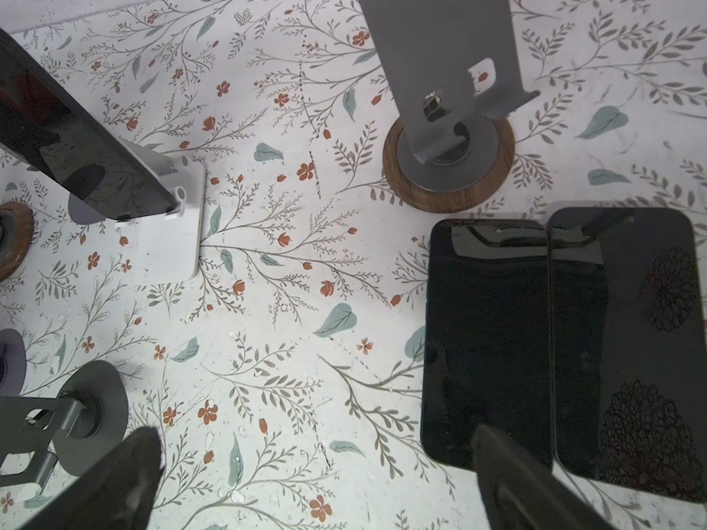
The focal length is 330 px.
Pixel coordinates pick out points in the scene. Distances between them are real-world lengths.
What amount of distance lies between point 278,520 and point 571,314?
0.736 feet

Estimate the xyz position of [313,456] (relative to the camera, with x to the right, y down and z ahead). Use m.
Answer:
(-0.029, 0.122, 0.224)

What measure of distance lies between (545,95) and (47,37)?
2.099 feet

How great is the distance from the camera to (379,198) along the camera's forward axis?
0.262 m

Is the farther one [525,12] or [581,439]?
[525,12]

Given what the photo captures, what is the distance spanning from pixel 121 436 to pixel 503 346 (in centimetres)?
29.9

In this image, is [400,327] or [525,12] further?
[525,12]

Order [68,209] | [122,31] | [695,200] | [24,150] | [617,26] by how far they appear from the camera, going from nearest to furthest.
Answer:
[24,150] → [695,200] → [617,26] → [68,209] → [122,31]

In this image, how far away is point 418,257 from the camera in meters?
0.245

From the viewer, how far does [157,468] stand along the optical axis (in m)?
0.091

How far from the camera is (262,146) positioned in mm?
299

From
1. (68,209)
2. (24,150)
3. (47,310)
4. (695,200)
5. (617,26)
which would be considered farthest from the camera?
(68,209)

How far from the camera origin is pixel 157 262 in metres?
0.281

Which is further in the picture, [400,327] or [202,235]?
[202,235]

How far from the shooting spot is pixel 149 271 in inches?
11.06

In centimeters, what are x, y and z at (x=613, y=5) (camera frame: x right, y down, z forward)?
(19.3, -18.2, 26.5)

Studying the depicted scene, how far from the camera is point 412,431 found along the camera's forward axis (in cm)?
21.8

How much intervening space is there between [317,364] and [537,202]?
187 millimetres

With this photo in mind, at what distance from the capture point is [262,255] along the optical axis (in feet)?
0.886

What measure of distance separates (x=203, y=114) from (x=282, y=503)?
33.4 centimetres

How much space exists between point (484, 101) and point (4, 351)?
18.78 inches

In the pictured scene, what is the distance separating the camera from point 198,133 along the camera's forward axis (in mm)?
319

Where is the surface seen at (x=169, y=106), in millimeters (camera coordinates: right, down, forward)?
(-203, -163, 338)
